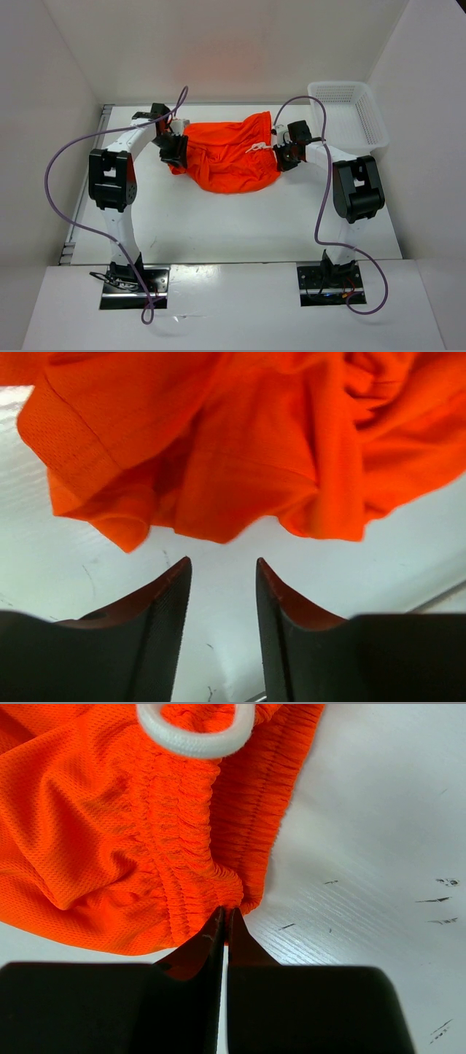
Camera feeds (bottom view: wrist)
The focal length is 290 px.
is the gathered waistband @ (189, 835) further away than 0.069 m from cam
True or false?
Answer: true
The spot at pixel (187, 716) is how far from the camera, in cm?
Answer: 11.7 cm
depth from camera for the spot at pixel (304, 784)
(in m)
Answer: 0.146 m
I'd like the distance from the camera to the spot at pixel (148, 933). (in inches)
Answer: 6.4 in
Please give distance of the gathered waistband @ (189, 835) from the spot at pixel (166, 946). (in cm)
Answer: 7.0 cm
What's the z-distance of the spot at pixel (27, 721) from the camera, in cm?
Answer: 15.1 cm
